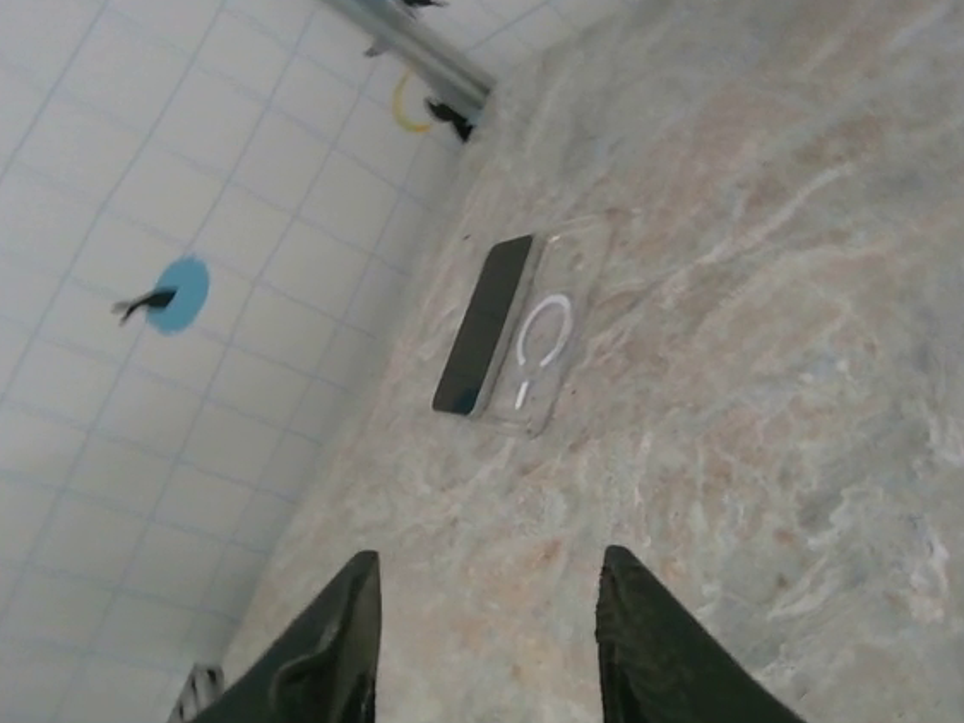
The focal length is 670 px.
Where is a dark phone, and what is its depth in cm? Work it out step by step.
Location: (461, 384)
Opposite edges: (451, 412), (515, 238)
Apparent size = √((515 - 451)² + (412 - 238)²) = 185 px
Physical size ≈ 14.5 cm
Distance = focal length × physical size / apparent size = 670 × 14.5 / 185 = 52.5 cm
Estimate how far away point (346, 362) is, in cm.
77.9
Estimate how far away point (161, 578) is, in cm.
70.2
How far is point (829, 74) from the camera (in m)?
0.343
